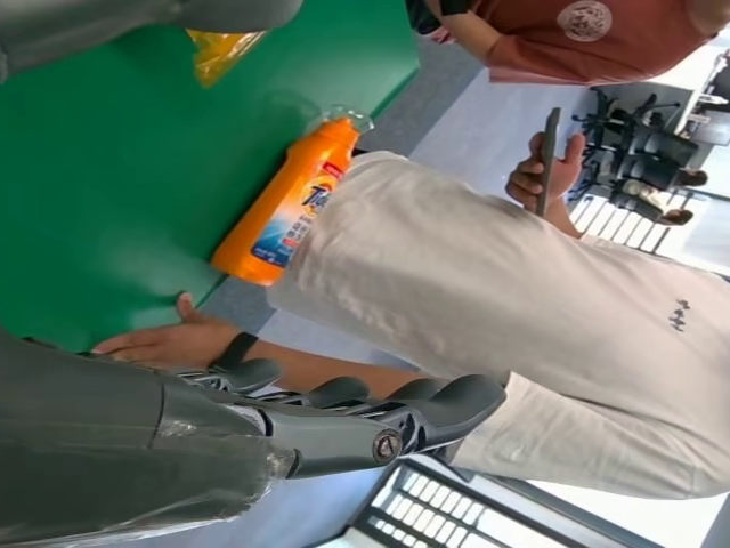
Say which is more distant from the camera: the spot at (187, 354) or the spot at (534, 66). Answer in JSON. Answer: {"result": "spot at (534, 66)"}
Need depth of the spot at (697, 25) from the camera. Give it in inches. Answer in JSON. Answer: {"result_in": 25}
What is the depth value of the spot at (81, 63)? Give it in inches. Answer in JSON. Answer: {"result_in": 11}
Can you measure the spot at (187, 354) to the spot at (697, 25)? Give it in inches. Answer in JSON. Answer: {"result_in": 27}
